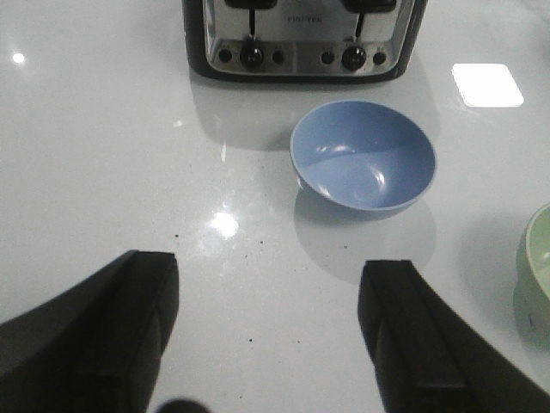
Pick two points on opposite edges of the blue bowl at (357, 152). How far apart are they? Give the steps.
Physical span ≈ 13.2 cm
Edge pixels: (300, 120), (425, 191)
Span in the image = √((425 - 300)² + (191 - 120)²) = 144 px
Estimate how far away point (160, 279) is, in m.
0.101
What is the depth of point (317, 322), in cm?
34.8
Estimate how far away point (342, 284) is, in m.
0.368
